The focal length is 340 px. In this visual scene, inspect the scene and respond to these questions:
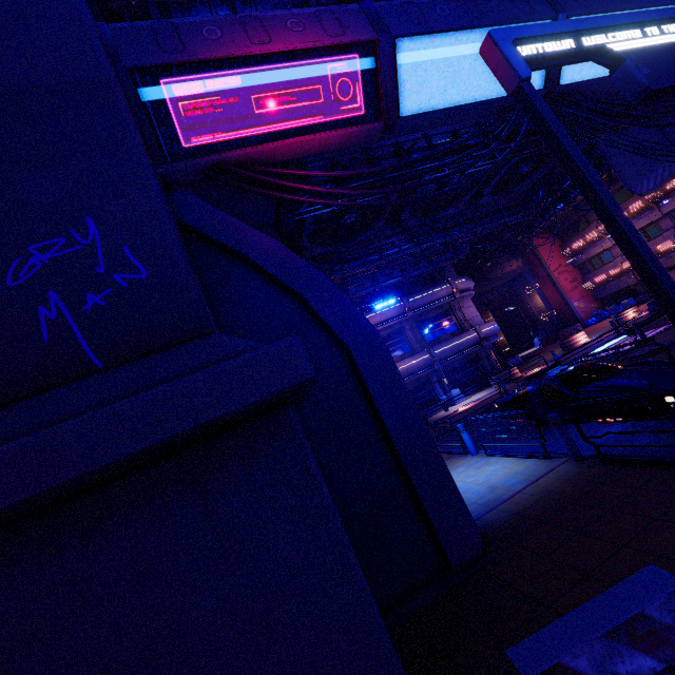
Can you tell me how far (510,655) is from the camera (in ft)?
8.61

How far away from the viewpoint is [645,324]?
22438 mm

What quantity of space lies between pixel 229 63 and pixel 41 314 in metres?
5.31

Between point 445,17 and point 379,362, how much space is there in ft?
24.7

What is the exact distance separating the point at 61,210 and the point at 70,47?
2316mm

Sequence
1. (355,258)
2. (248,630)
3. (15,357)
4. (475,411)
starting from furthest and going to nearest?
(355,258) → (475,411) → (15,357) → (248,630)

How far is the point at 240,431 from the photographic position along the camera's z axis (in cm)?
307

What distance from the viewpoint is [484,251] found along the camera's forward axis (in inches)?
1409

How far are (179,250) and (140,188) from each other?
0.97 metres

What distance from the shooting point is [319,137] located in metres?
6.99

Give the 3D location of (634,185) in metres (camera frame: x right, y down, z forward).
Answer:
(18.82, -9.66, 21.39)

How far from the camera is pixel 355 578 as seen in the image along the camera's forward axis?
2891 mm

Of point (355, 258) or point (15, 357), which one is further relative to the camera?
point (355, 258)

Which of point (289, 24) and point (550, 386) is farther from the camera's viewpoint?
point (550, 386)

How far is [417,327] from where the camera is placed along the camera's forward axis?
28.4m

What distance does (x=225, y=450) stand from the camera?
3.00m

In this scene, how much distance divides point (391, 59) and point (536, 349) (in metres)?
41.0

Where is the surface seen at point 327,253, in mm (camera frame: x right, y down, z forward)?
(-656, -5493, 22109)

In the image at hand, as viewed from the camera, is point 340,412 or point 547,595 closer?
point 547,595

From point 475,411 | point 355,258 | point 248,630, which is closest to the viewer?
point 248,630

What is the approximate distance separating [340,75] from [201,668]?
8.83 metres

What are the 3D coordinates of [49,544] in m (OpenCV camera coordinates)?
(-2.21, 1.59, 2.58)

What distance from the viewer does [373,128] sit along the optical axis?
7.41 meters
